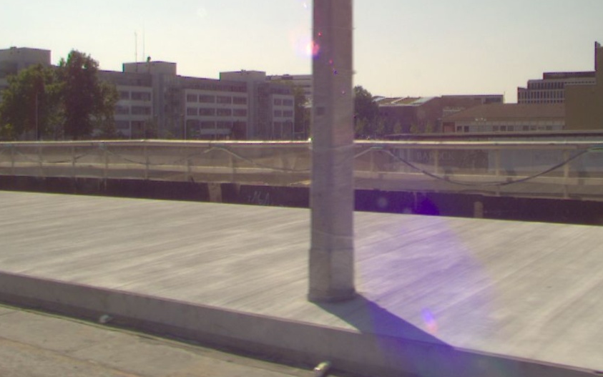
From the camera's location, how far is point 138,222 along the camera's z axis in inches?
419

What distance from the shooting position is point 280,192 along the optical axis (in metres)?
13.1

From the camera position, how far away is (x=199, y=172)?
1421cm

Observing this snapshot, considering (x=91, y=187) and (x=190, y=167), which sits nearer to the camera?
(x=190, y=167)

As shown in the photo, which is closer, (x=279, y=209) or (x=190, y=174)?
(x=279, y=209)

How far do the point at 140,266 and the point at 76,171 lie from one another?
997 centimetres

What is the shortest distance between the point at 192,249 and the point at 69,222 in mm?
3493

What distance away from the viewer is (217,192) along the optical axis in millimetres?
13973

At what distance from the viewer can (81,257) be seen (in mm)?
8086

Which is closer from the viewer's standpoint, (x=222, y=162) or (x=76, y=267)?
(x=76, y=267)

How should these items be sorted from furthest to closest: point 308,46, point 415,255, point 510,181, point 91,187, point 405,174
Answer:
point 91,187 → point 405,174 → point 510,181 → point 415,255 → point 308,46

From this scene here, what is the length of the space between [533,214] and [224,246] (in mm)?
4616

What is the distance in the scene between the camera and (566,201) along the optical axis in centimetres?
986

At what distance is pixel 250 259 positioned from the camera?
763 cm

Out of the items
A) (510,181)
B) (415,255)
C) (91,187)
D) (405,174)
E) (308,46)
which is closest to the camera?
(308,46)

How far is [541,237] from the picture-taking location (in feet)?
27.2

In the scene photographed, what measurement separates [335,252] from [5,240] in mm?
5565

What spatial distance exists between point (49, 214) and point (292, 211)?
4.06 metres

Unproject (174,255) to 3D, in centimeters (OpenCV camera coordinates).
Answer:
(-141, 70, 809)

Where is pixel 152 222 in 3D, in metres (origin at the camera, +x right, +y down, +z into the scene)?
(-2.18, 0.47, 10.69)

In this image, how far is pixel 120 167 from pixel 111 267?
858 centimetres

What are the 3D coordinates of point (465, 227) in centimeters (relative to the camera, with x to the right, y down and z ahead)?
(219, 49, 925)

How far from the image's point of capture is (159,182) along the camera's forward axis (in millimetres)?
14973
